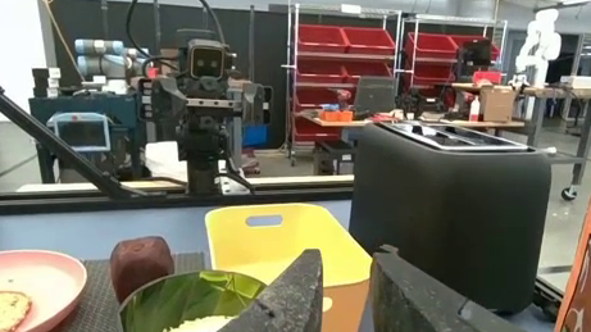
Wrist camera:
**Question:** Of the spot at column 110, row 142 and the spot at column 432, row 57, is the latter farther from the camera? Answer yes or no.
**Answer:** Yes.

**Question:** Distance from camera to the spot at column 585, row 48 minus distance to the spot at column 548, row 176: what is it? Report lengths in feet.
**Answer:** 13.8 ft more distance.

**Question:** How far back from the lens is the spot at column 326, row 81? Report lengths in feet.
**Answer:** Roughly 14.8 ft from the viewpoint.

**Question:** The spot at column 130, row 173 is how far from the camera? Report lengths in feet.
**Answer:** 8.8 ft.

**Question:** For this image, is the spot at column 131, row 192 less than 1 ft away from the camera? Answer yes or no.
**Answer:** No.

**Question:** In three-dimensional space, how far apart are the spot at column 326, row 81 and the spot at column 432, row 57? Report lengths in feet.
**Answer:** About 4.0 ft apart.

